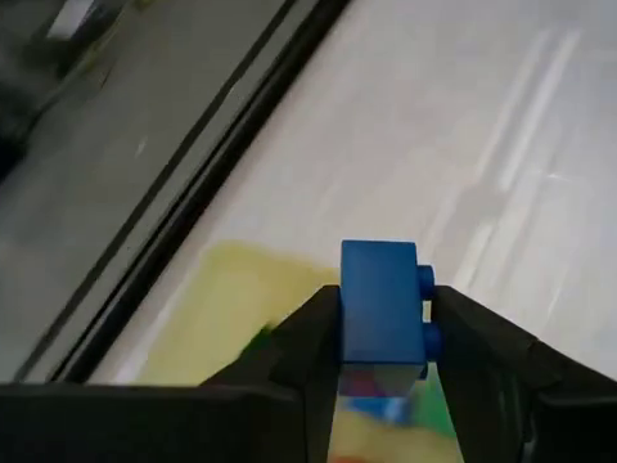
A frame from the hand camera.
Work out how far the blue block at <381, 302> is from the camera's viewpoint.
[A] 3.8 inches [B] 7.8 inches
[A]
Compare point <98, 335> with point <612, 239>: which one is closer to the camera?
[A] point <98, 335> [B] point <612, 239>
[B]
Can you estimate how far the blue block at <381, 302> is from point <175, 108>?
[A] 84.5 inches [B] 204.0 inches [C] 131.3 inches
[A]
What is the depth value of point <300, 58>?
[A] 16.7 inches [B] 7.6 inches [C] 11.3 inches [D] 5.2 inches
[A]
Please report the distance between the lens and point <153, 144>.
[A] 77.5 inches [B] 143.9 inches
[A]
